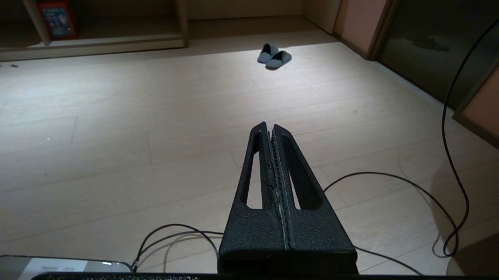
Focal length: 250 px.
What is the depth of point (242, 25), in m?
2.145
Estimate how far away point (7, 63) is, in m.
1.441
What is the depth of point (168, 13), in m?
2.020
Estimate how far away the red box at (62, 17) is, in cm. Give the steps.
True span ≈ 16.6 cm
Edge pixels: (45, 23), (73, 15)
Span in pixels = √((73 − 45)² + (23 − 15)²) = 29 px
Distance = focal length × true span ÷ span in pixels = 250 × 16.6 ÷ 29 = 143.1 cm
